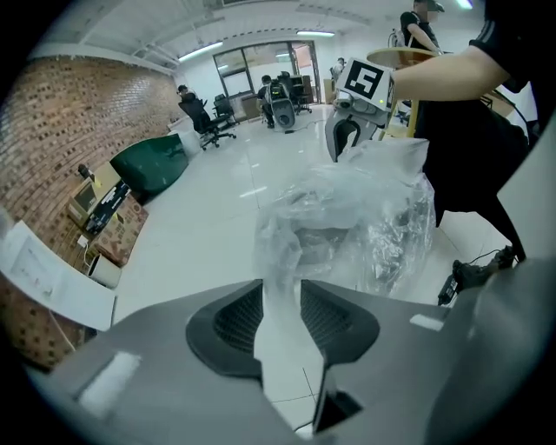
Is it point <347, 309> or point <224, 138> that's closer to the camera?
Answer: point <347, 309>
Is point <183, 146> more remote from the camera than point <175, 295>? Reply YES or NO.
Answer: YES
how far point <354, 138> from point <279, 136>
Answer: roughly 1730 millimeters
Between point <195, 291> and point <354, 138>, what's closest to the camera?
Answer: point <354, 138>
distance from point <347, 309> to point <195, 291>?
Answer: roughly 633 millimeters
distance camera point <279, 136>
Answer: roughly 1631 millimeters
